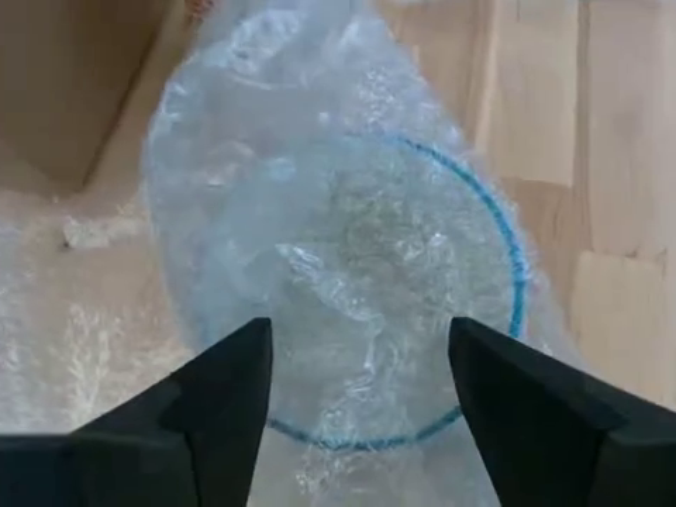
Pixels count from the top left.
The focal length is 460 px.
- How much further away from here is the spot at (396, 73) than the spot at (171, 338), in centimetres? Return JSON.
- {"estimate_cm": 5}
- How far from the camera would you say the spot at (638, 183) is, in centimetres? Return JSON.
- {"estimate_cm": 22}
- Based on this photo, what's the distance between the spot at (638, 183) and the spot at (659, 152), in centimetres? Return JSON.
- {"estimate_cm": 2}
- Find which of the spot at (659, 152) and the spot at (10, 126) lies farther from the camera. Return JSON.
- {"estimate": "spot at (659, 152)"}
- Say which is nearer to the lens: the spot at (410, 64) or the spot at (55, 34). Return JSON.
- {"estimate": "spot at (55, 34)"}
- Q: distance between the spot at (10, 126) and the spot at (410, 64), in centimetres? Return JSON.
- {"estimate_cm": 19}
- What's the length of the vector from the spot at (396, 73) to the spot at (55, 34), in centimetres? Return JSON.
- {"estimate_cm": 17}
